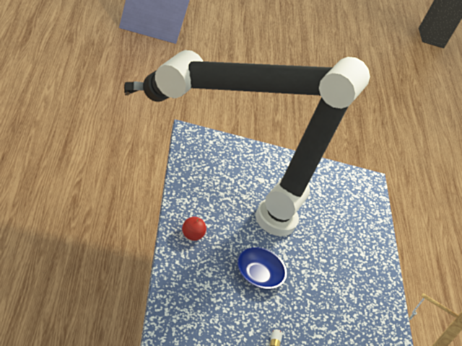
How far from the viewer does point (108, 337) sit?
2515mm

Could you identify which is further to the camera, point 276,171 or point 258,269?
point 276,171

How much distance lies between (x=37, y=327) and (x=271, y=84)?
116.3 cm

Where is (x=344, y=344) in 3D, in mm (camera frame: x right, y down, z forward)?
(296, 448, 1984)

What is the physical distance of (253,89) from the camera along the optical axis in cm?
193.7

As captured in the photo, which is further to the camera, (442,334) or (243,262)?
(243,262)

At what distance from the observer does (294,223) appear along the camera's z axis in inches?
86.52

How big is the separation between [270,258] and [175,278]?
0.934 feet

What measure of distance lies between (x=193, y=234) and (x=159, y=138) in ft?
4.28

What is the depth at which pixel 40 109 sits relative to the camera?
3195 millimetres

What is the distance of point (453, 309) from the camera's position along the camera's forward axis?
3.09 m

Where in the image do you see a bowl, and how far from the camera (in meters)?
(261,267), 2.082 meters

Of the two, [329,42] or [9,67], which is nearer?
[9,67]

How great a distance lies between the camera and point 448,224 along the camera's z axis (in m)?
3.47

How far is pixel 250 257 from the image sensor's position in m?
2.09

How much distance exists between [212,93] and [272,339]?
191.8cm

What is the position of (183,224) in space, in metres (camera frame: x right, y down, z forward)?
(-0.128, 0.139, 2.059)

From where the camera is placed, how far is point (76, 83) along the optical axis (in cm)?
338.5
